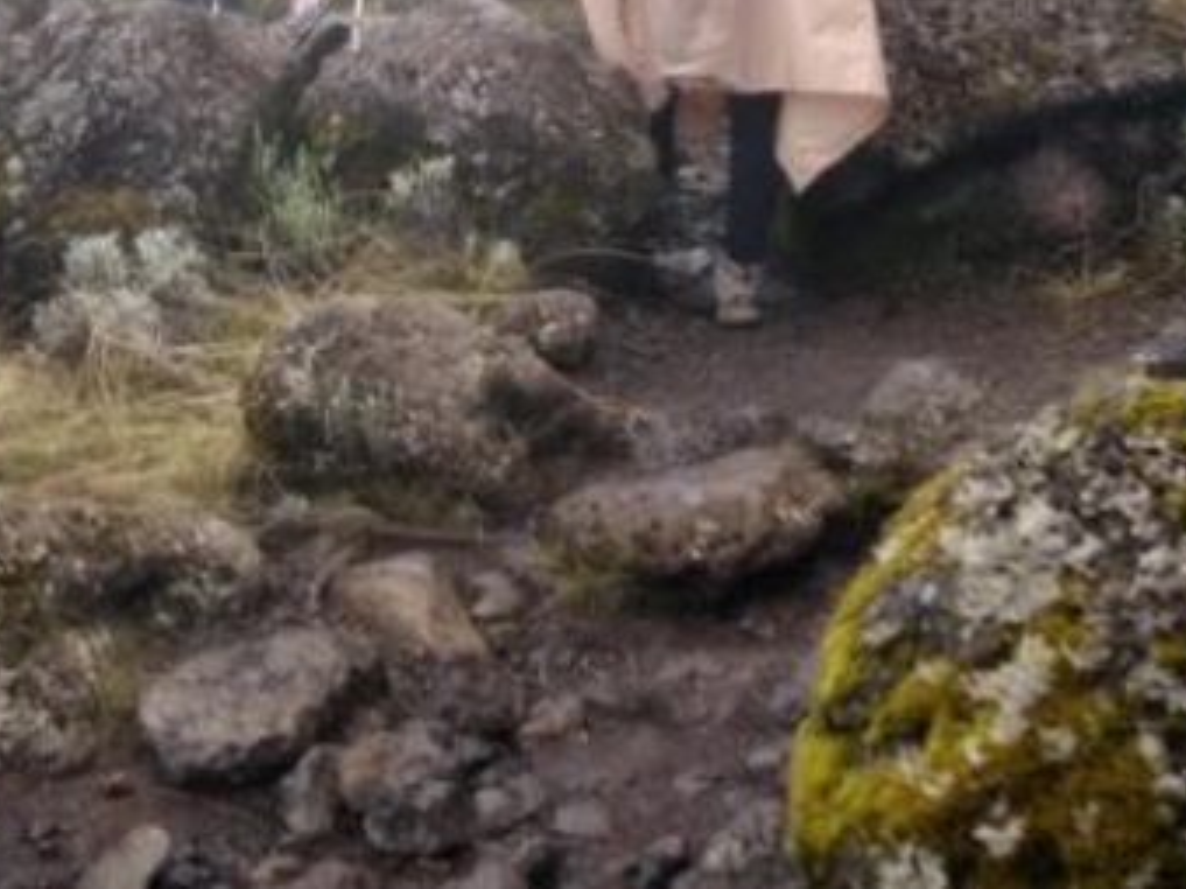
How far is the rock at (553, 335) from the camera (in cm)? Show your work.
Edge pixels: (493, 323), (600, 323)
Actual size: about 30.2 cm
Size in pixels = 600 - 493 = 107 px
Focal length: about 2120 px
Depth = focal length * actual size / size in pixels = 2120 * 30.2 / 107 = 598.4 cm
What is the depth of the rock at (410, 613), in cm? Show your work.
Edge pixels: (332, 583), (489, 654)
Actual size: about 36.2 cm
Size in pixels = sqrt((489 - 332)^2 + (654 - 583)^2) = 172 px
Depth = focal length * actual size / size in pixels = 2120 * 36.2 / 172 = 446.2 cm
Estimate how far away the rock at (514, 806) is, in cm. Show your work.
Edge pixels: (472, 802), (547, 802)
Actual size: about 13.5 cm
Size in pixels = 547 - 472 = 75 px
Depth = focal length * actual size / size in pixels = 2120 * 13.5 / 75 = 381.6 cm
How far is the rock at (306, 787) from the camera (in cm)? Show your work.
Edge pixels: (310, 747), (314, 841)
Actual size: about 16.8 cm
Size in pixels = sqrt((314 - 310)^2 + (841 - 747)^2) = 94 px
Depth = focal length * actual size / size in pixels = 2120 * 16.8 / 94 = 378.9 cm
